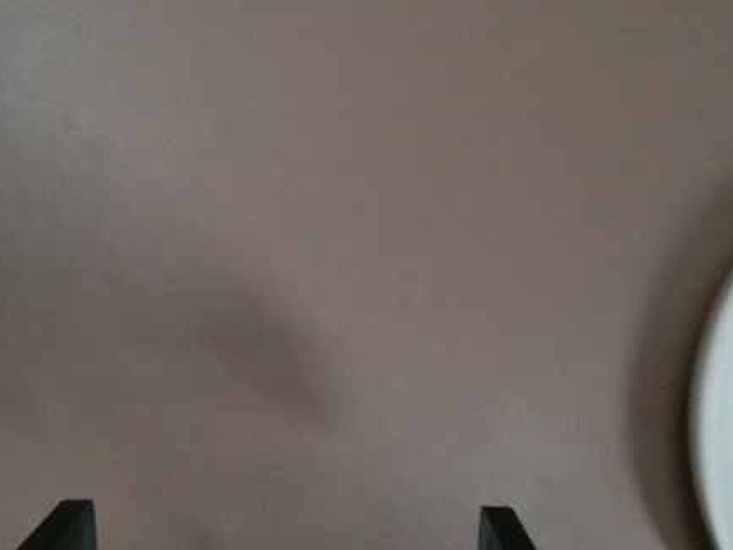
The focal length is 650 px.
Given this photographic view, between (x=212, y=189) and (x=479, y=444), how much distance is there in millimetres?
127

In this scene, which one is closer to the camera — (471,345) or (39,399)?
(39,399)

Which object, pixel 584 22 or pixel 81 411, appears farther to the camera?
pixel 584 22

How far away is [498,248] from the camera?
0.234 metres

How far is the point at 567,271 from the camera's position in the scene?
9.43 inches

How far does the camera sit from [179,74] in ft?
0.691

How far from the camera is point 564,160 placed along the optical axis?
24.1cm

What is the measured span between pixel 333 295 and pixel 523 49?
0.367 feet

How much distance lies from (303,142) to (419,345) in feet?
0.262

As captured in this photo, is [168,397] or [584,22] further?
[584,22]

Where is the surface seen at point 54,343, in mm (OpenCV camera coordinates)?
(-99, 22, 200)

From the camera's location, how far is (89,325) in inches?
7.97

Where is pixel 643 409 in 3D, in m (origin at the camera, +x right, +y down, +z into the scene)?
(0.102, 0.050, 0.245)

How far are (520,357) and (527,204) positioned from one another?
0.055m

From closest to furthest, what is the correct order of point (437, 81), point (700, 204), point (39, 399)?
1. point (39, 399)
2. point (437, 81)
3. point (700, 204)

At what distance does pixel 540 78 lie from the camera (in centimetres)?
23.9

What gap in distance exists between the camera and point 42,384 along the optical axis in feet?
0.652

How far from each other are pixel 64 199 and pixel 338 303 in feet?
0.310

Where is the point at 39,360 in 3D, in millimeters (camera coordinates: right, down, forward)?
(-103, 27, 199)

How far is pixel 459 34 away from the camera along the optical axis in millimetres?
233

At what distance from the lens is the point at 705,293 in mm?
251

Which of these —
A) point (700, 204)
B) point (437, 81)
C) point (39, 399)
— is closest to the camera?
point (39, 399)

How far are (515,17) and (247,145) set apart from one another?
107mm
